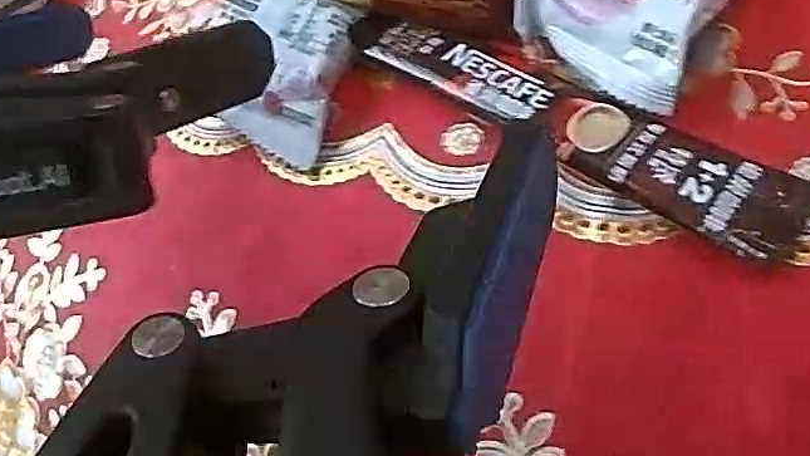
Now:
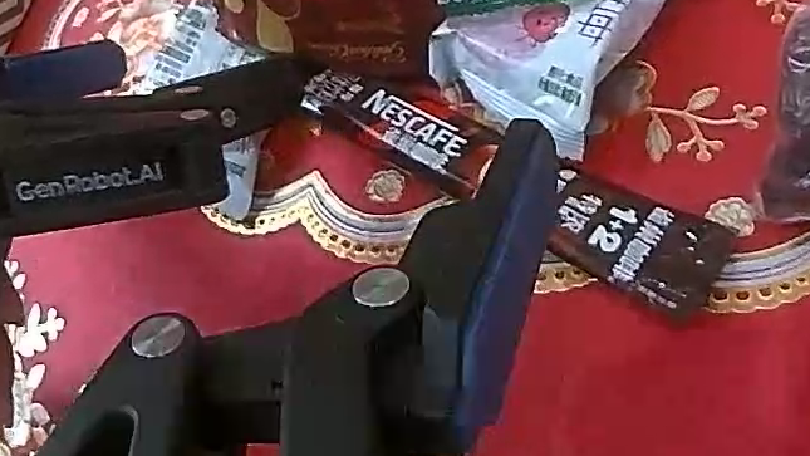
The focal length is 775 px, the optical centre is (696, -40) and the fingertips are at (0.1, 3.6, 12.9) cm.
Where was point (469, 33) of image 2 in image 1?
out of view
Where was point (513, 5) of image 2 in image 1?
out of view
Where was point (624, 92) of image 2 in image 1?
[709, 52]
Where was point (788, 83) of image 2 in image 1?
out of view
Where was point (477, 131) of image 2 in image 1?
[562, 85]
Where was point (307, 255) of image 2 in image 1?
[373, 208]
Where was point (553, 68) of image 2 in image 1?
[646, 24]
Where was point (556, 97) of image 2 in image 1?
[649, 52]
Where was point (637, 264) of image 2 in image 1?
[727, 215]
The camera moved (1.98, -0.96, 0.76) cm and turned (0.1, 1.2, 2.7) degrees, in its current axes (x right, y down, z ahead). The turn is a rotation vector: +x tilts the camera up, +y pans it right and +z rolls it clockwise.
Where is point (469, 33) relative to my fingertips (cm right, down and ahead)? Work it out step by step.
Same point in image 1: out of view, so can't triangulate
Estimated depth: about 20.2 cm
Right of the camera: about -6.1 cm
Down from the camera: about 2.0 cm
Offset = (right, down, depth) - fingertips = (-6.1, 2.0, 20.2) - (0.1, 3.6, 12.9) = (-6.2, -1.6, 7.3) cm
Would the fingertips close on that exact spot? no
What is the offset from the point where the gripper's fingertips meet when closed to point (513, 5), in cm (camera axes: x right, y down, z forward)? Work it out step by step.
Same point in image 1: out of view, so can't triangulate
Estimated depth: about 20.3 cm
Right of the camera = (x - centre x) * depth / focal length = (513 - 696) * 20.3 / 775 = -4.8 cm
Down from the camera = (y - centre y) * depth / focal length = (5 - (-40)) * 20.3 / 775 = 1.2 cm
Offset = (right, down, depth) - fingertips = (-4.8, 1.2, 20.3) - (0.1, 3.6, 12.9) = (-4.9, -2.4, 7.4) cm
Would the fingertips close on that exact spot? no
